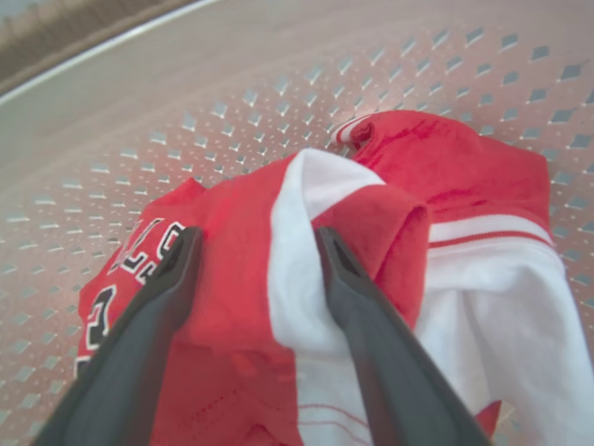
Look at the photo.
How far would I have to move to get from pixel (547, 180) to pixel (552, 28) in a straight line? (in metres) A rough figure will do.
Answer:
0.06 metres.
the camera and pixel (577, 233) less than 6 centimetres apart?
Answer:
No.
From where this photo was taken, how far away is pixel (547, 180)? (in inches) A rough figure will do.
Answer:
5 inches.
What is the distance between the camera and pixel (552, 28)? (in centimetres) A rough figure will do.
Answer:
10 centimetres.
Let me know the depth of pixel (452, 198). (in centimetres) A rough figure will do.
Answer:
14 centimetres.
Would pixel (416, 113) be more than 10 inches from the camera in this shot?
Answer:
No.
